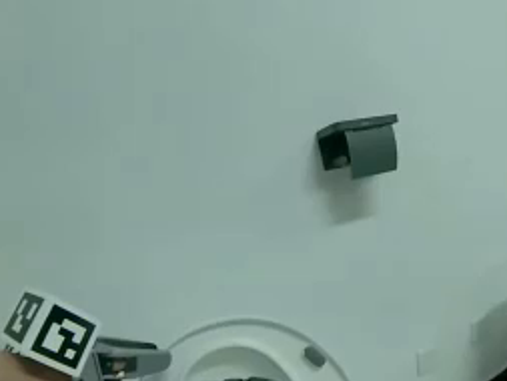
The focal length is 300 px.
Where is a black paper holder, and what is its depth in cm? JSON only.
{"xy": [359, 147], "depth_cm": 63.2}
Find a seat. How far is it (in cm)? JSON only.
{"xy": [245, 355], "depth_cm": 43.0}
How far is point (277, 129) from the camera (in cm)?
69.8
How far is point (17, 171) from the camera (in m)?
0.609
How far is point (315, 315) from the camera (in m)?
0.749
